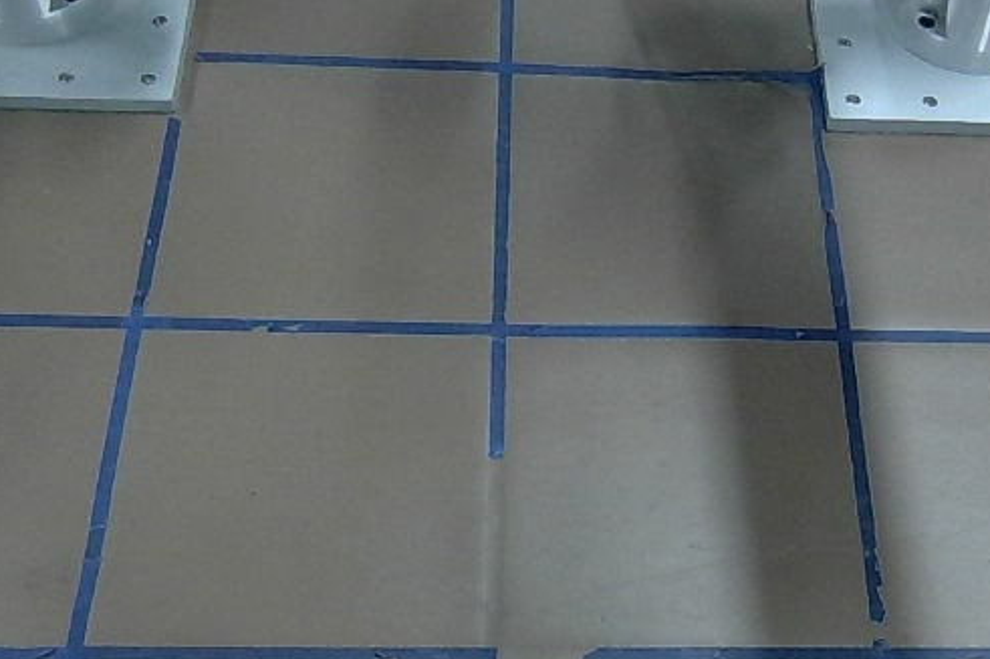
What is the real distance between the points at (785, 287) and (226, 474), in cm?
40.6
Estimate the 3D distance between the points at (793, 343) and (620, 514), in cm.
18.3
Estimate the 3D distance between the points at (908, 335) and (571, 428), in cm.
24.9
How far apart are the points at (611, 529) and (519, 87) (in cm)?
38.5
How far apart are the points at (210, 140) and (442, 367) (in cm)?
26.8
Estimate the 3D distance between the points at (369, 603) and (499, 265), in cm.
27.0
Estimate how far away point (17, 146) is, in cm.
103.4
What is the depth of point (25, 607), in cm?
85.7
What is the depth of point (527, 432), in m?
0.93
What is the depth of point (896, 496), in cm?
92.2
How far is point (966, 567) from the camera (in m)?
0.90
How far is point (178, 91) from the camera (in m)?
1.06
